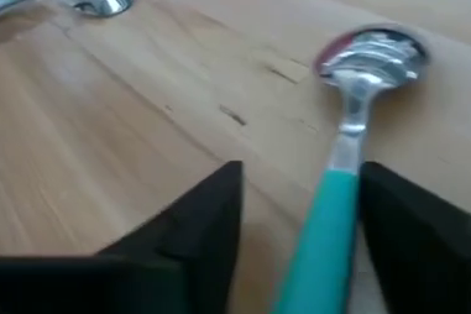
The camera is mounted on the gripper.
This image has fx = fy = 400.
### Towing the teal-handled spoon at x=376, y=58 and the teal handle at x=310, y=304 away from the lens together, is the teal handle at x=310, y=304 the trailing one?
yes

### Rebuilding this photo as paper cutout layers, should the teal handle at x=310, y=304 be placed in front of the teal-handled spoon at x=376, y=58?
yes

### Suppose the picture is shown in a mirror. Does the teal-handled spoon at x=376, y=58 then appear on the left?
yes

